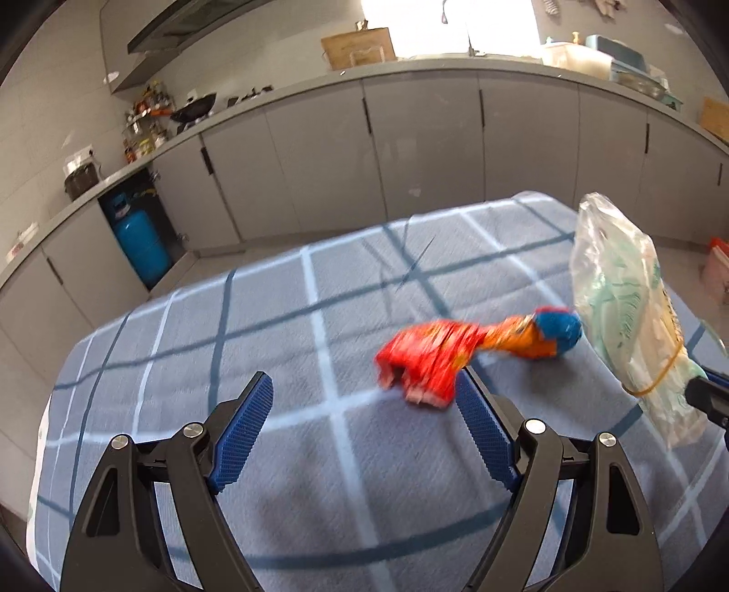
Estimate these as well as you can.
the point at (x=301, y=188) distance to camera	1175mm
depth at the orange-and-blue wrapper seen at (x=538, y=337)	166mm
the point at (x=136, y=421) depth from viewpoint	191mm
camera-to-blue gas cylinder seen at (x=139, y=242) distance	1245mm
the crumpled red wrapper seen at (x=424, y=360) camera depth	157mm
camera range to the blue plaid cloth seen at (x=274, y=319)	264mm
the orange-and-blue wrapper seen at (x=538, y=337) ↔ the crumpled red wrapper seen at (x=424, y=360) distance	87mm
Euclidean the blue gas cylinder seen at (x=139, y=242)–the point at (x=301, y=188)	1042mm
